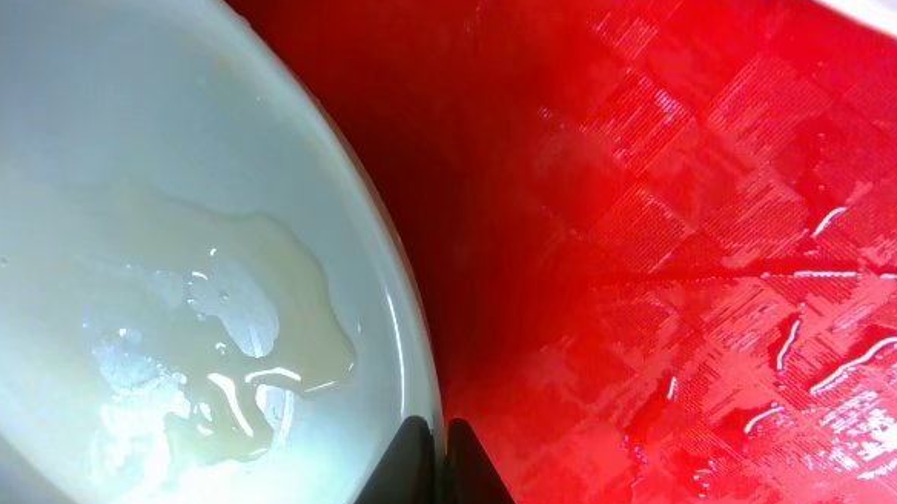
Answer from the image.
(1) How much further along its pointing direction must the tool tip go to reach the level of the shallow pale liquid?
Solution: The shallow pale liquid is 0.030 m ahead.
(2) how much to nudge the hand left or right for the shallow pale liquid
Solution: 0.071 m to the left, more or less.
